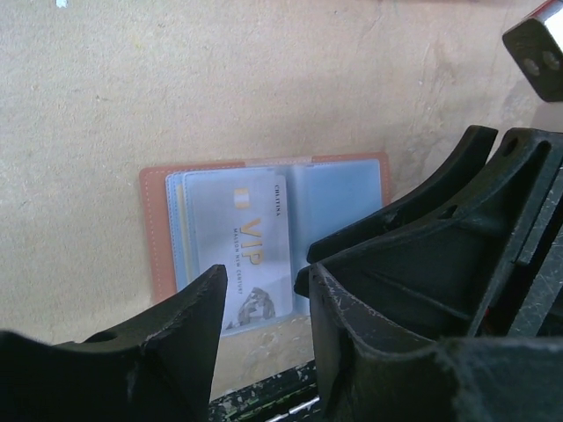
3D dist the surface at column 147, row 120 to the white VIP card @ column 243, row 253 - 8.9 cm
camera-to-surface at column 154, row 400 distance - 6.3 cm
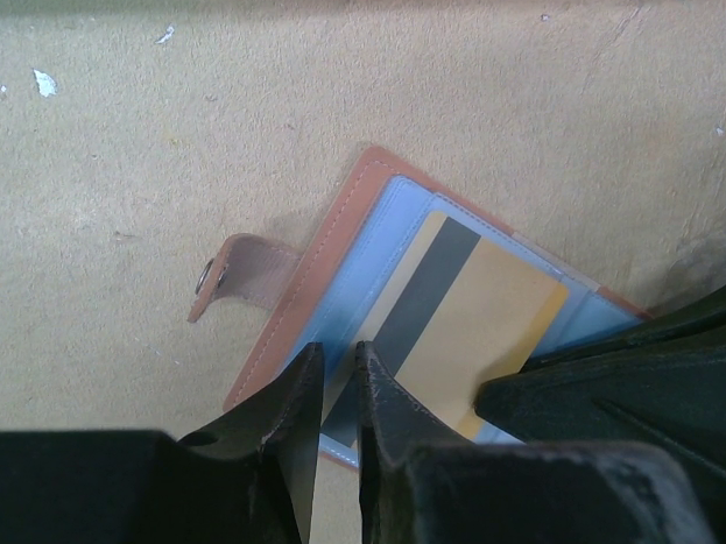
3D dist the snap strap @ column 237, row 277 to the surface at column 612, row 400 - 12.2 cm
camera-to-snap strap @ column 237, row 277 distance - 14.7 cm
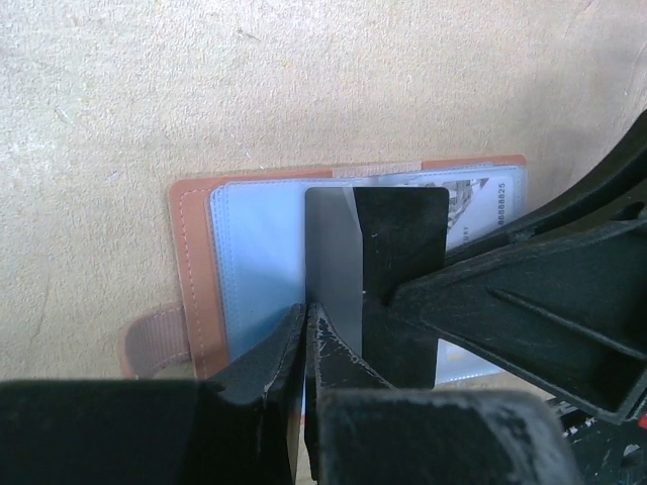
3D dist the surface at column 177, row 24 to the card holder @ column 192, row 273 - 8.0 cm
camera-to-card holder @ column 192, row 273 distance - 13.6 cm
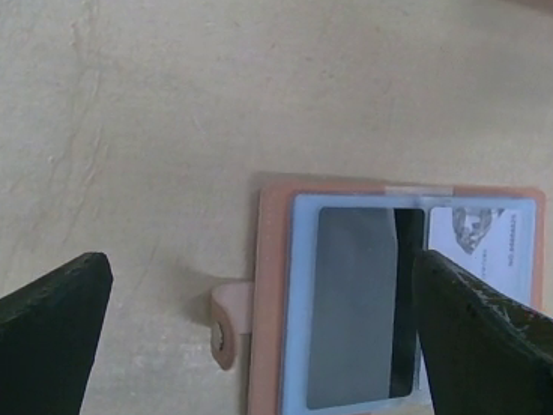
3D dist the surface at column 299, row 92 to the pale printed card @ column 480, row 236 - 11.0 cm
camera-to-dark card @ column 359, row 304 distance - 25.2 cm
